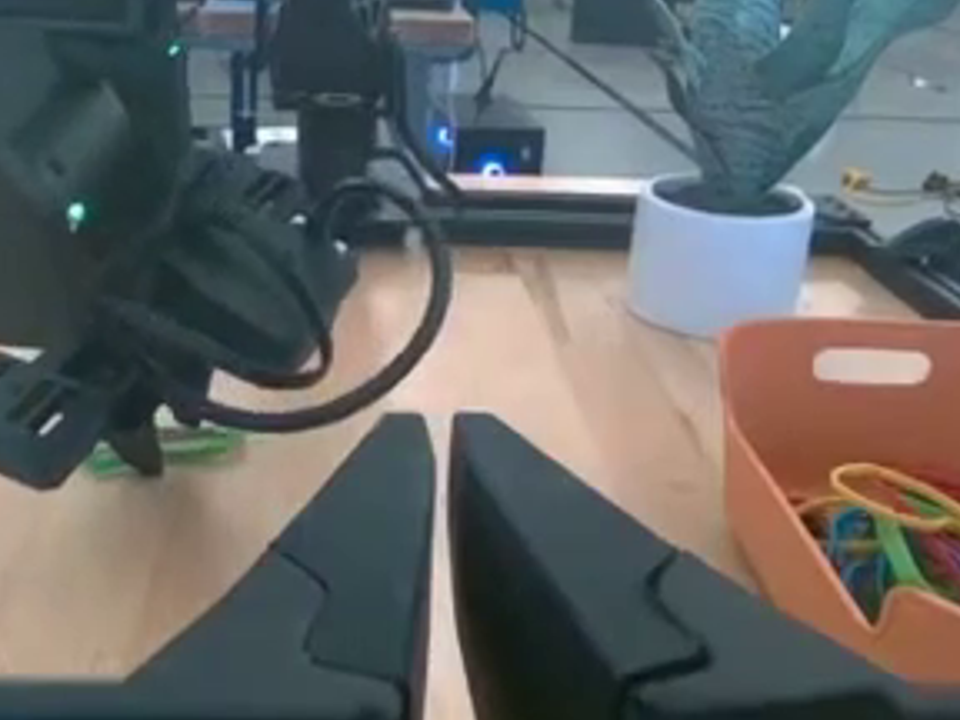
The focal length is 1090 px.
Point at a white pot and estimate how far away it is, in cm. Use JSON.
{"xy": [715, 261], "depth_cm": 60.2}
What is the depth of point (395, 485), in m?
0.089
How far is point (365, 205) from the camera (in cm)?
73.9
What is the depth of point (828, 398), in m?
0.442
